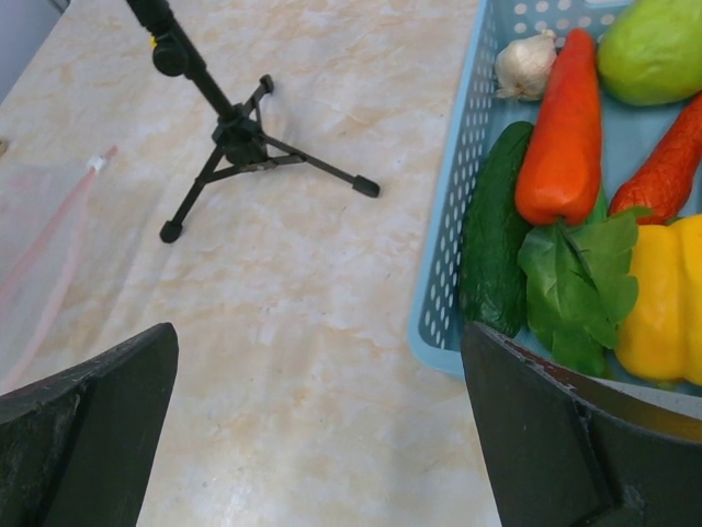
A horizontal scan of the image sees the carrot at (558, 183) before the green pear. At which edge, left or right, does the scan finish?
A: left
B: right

B

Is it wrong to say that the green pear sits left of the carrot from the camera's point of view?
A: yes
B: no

A

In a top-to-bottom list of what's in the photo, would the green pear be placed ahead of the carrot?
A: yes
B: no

A

